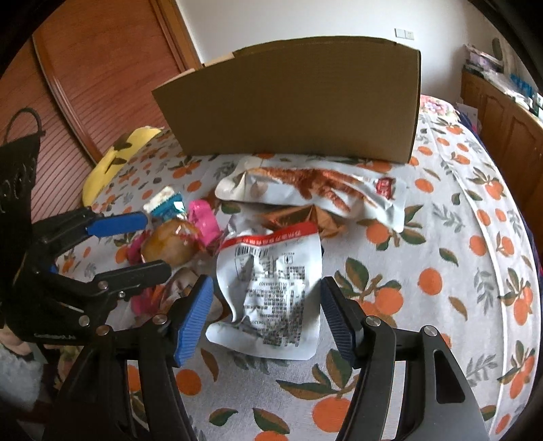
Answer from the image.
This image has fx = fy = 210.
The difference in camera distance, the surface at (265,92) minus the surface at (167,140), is -210 mm.
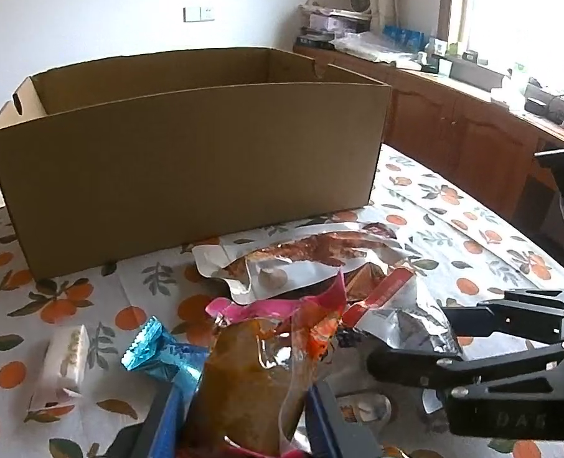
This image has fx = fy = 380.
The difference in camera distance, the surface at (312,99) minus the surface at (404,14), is -1551 mm.
